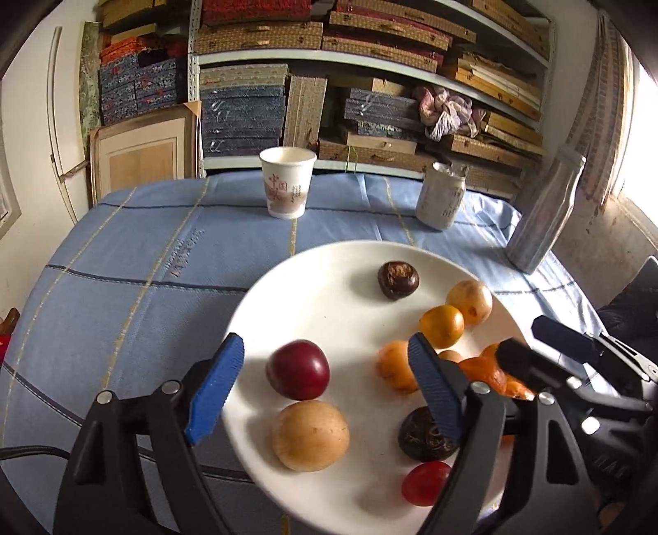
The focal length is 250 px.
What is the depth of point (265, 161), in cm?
27.8
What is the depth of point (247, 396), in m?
0.140
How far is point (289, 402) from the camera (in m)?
0.153
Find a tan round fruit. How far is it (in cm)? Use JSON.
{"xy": [309, 431], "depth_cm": 11.4}
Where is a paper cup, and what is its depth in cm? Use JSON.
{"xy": [286, 166], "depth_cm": 27.6}
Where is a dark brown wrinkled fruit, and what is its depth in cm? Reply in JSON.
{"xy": [398, 279], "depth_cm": 22.6}
